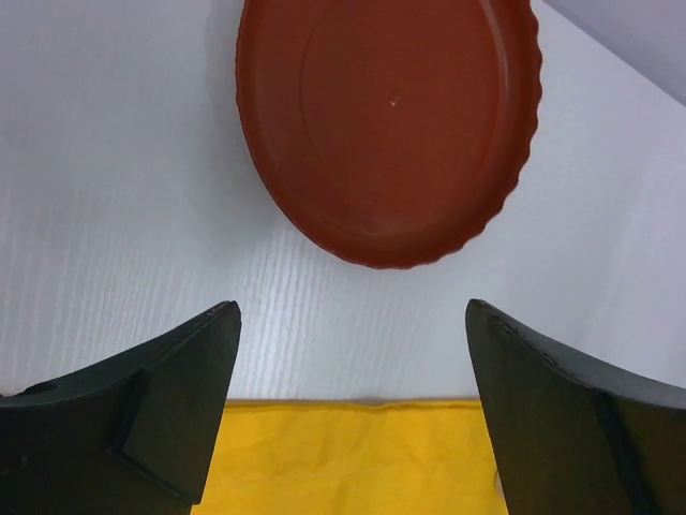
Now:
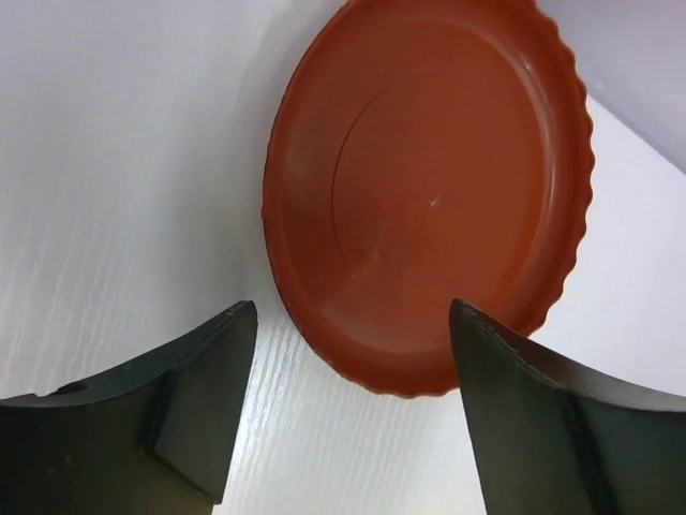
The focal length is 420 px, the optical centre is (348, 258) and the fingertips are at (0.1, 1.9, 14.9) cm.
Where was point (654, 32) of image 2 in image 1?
out of view
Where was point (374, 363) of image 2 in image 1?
[371, 245]
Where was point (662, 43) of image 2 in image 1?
out of view
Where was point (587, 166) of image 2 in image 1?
[536, 65]
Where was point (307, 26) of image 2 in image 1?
out of view
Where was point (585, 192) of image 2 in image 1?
[534, 87]
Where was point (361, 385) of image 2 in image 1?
[362, 264]
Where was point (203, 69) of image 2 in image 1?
out of view
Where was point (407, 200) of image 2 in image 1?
[370, 102]
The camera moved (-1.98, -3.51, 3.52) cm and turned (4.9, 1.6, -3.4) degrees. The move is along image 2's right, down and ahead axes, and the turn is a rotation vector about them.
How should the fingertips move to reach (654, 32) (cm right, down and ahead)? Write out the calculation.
Same point in image 1: out of view, so can't triangulate
Estimated depth ≈ 18.2 cm
Right of the camera ≈ 13.4 cm
Down from the camera ≈ -9.9 cm
Offset = (right, down, depth) - fingertips = (13.4, -9.9, 18.2) - (0.1, 1.9, 14.9) = (13.3, -11.8, 3.3) cm
Between the fingers? no
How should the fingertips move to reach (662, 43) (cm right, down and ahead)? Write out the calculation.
Same point in image 1: out of view, so can't triangulate
Estimated depth ≈ 18.7 cm
Right of the camera ≈ 14.2 cm
Down from the camera ≈ -9.7 cm
Offset = (right, down, depth) - fingertips = (14.2, -9.7, 18.7) - (0.1, 1.9, 14.9) = (14.1, -11.6, 3.8) cm
Between the fingers? no
